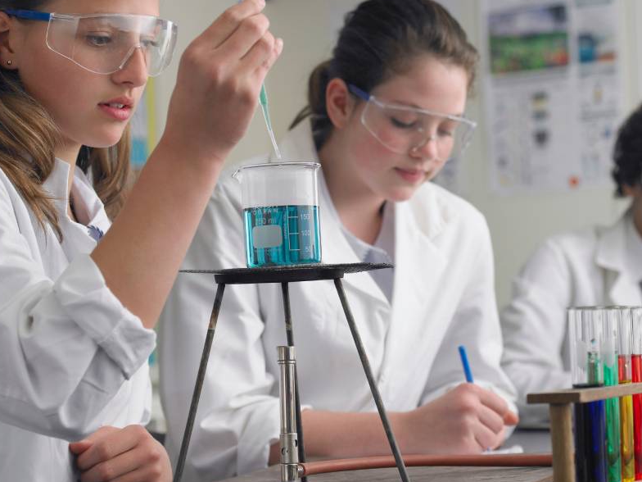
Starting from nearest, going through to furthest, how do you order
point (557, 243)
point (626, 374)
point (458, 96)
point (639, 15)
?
point (626, 374) < point (458, 96) < point (557, 243) < point (639, 15)

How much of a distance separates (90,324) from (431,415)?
851 mm

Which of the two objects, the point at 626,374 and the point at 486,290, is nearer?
the point at 626,374

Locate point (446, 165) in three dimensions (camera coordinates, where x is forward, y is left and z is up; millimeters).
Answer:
(4185, -520, 310)

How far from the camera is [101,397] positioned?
1.02 meters

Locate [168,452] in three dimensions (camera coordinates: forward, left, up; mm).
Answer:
(1890, 284, -392)

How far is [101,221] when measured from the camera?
1512mm

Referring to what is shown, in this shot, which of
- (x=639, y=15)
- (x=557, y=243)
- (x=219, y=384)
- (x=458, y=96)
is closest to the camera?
(x=219, y=384)

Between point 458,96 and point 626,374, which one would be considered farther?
point 458,96

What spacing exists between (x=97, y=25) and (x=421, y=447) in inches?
34.0

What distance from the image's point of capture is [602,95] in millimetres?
4009

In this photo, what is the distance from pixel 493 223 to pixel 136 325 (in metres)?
3.31

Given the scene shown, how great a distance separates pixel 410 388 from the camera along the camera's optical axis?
7.01 feet

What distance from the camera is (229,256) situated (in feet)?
6.30

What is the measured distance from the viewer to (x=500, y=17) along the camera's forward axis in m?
4.18

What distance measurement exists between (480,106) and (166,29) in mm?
2996

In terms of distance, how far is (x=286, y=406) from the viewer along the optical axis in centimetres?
114

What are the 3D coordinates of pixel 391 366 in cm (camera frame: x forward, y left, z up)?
(205, -14, -25)

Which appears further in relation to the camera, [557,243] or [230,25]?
[557,243]

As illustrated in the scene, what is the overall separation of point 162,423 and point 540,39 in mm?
2132

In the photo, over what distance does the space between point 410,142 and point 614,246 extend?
1477 millimetres

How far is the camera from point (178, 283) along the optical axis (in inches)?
73.5

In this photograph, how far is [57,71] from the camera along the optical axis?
134cm
